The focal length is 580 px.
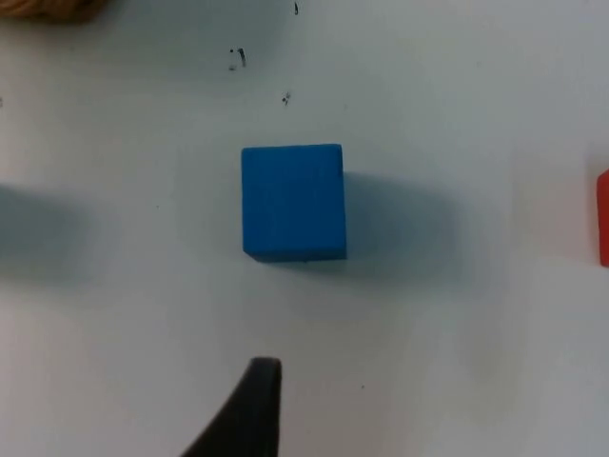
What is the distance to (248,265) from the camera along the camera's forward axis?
0.327 m

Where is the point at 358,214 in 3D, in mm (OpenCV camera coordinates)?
(31, -17, 326)

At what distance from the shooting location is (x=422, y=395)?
30.6 cm

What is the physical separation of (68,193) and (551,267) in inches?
10.85

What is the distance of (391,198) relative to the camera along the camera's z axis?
1.069 ft

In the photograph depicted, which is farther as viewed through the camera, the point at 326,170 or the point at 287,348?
the point at 287,348

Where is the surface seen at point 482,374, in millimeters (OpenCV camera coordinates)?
(94, 68, 305)

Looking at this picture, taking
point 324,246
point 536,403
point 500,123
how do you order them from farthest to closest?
1. point 500,123
2. point 536,403
3. point 324,246

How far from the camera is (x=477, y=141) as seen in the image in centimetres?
32.7

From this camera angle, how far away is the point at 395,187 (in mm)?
327

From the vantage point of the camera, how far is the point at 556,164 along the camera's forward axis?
32.0 cm

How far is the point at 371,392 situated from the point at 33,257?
20.7 cm

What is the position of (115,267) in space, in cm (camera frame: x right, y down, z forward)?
(-10.8, 1.2, 33.3)

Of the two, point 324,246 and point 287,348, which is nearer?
point 324,246

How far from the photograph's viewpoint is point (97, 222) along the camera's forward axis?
0.339m

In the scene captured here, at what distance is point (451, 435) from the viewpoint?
0.301 metres

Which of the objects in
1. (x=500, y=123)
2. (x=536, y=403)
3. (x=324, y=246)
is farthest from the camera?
(x=500, y=123)

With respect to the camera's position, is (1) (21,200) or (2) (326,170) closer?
(2) (326,170)

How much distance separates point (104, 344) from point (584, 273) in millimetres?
264

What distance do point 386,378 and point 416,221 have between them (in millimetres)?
87

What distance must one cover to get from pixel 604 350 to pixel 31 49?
0.373m

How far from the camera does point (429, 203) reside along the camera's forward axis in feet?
1.061

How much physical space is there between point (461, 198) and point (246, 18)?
0.167 m
